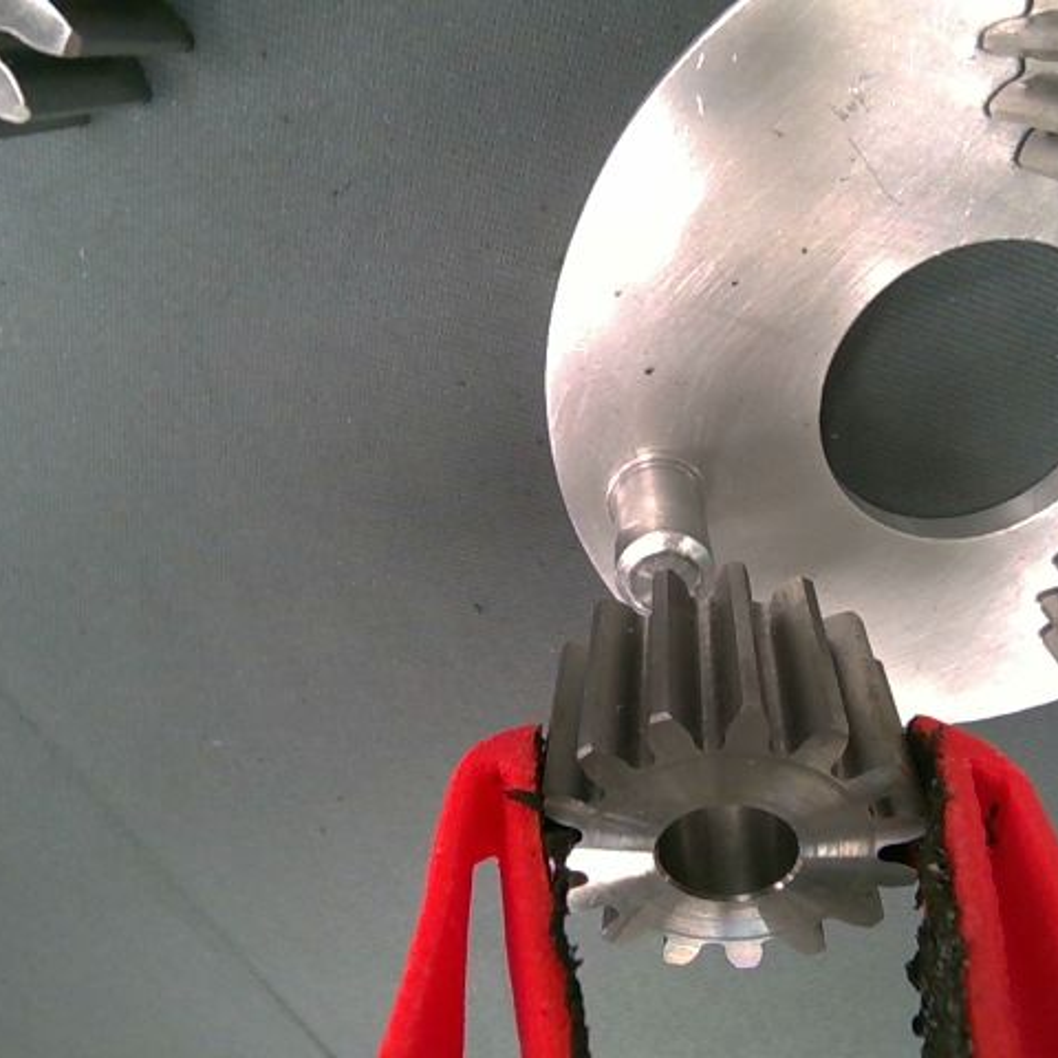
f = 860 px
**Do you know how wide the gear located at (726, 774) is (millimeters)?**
36mm.

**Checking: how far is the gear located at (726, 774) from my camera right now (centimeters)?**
8.2cm.

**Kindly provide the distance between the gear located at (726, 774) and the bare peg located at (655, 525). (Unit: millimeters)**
49mm.

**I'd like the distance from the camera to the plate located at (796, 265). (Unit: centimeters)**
12.6cm.

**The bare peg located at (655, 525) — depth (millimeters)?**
124mm.

